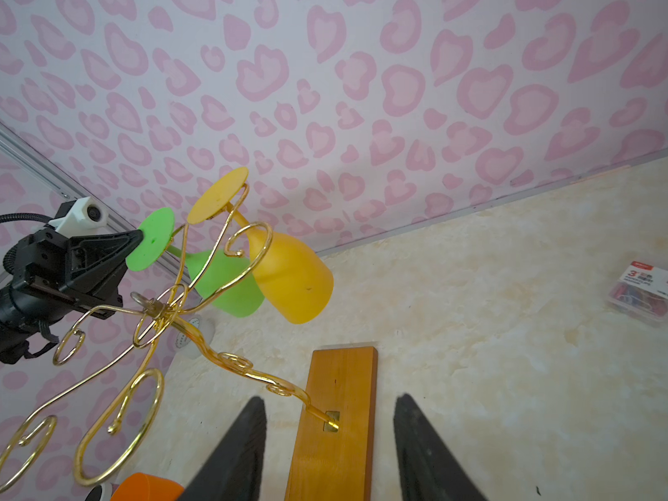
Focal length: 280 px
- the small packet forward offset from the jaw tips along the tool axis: 19.3cm
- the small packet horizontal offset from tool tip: right: 36.0cm
